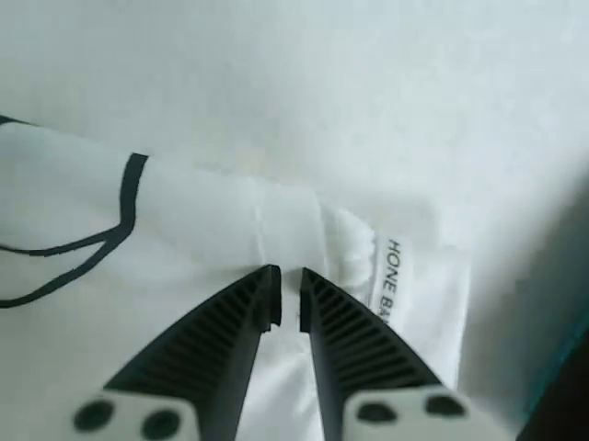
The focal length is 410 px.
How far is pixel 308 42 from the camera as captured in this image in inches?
4.86

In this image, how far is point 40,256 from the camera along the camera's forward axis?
0.133 meters

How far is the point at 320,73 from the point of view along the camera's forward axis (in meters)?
0.125

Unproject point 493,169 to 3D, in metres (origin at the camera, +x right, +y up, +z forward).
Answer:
(0.061, 0.016, 0.133)

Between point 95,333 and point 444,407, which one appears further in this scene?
point 95,333

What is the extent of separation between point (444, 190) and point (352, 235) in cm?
3.3

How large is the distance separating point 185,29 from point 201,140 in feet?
0.104

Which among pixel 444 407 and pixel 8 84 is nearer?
pixel 444 407

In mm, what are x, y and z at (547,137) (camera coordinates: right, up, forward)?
(77, 26, 132)

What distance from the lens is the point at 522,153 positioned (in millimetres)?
132

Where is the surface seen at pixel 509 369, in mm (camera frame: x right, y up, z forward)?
(72, -52, 146)

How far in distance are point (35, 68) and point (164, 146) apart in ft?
0.139

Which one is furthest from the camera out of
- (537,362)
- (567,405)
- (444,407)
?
(537,362)

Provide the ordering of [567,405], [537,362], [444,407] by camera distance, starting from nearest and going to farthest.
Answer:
1. [444,407]
2. [567,405]
3. [537,362]

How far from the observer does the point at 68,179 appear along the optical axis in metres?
0.128

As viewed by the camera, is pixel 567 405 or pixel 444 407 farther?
pixel 567 405

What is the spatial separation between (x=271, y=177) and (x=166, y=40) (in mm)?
50

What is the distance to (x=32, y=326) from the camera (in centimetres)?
13.8

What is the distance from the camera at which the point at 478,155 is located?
13.2 centimetres

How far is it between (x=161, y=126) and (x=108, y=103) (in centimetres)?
1.7

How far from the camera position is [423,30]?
12.4 cm

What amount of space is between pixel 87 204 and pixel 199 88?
0.165 ft

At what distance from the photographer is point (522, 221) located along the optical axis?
0.447ft
